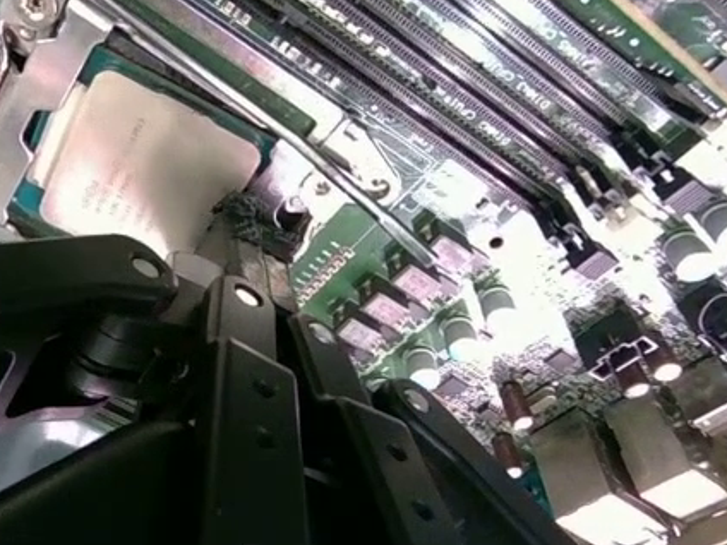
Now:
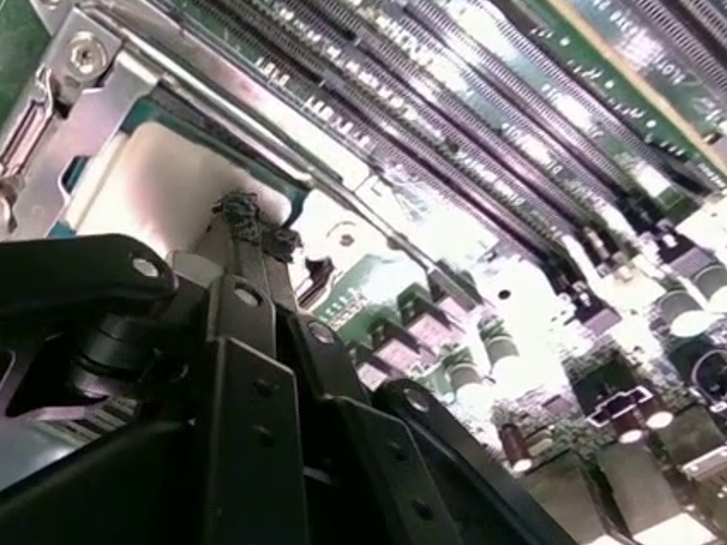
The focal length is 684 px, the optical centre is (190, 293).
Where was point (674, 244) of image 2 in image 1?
[672, 178]
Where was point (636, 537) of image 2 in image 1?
[645, 495]
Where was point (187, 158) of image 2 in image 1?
[150, 110]
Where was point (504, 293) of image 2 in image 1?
[496, 241]
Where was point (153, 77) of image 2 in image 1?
[107, 24]
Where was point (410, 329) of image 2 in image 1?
[396, 283]
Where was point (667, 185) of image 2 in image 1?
[667, 118]
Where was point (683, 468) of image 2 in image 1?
[694, 423]
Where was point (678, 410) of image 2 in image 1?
[689, 362]
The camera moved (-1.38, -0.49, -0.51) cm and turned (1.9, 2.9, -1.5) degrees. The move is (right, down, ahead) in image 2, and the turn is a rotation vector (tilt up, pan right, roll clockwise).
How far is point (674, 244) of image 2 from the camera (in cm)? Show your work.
Same point in image 1: (672, 178)
Lens distortion: too large to triangulate
Depth by eye ≈ 13.9 cm
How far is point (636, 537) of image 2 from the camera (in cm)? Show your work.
Same point in image 1: (645, 495)
Lens distortion: too large to triangulate
Depth by eye ≈ 17.6 cm
